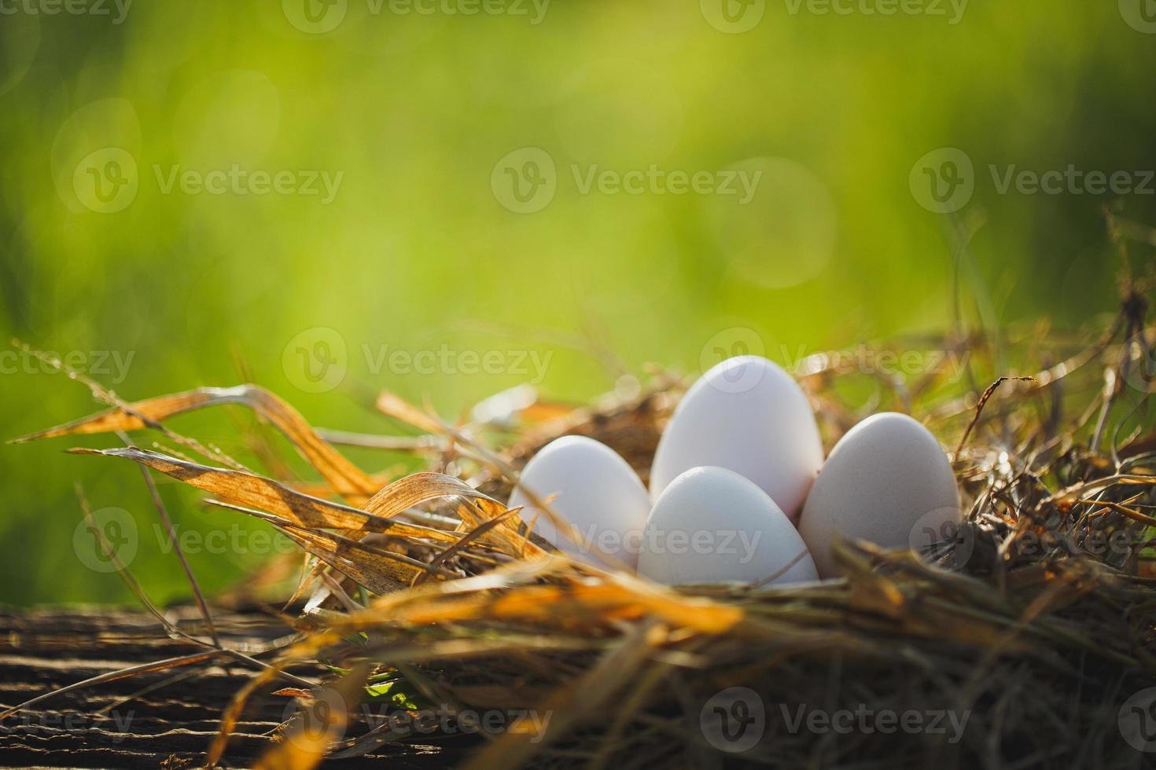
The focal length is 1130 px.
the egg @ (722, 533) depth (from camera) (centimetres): 29
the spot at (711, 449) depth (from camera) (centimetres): 34
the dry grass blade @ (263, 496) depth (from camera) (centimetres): 29
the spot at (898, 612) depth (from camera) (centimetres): 24
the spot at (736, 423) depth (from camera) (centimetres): 34
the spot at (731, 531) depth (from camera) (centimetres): 29
